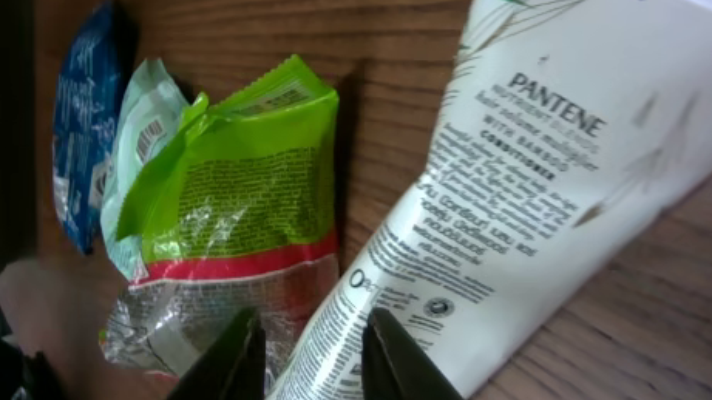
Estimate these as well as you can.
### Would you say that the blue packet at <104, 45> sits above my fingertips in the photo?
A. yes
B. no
A.

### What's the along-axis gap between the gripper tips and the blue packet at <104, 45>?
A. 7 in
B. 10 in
B.

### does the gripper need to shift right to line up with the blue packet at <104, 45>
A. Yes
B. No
B.

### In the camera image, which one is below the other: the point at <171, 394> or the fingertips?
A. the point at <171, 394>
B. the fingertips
A.

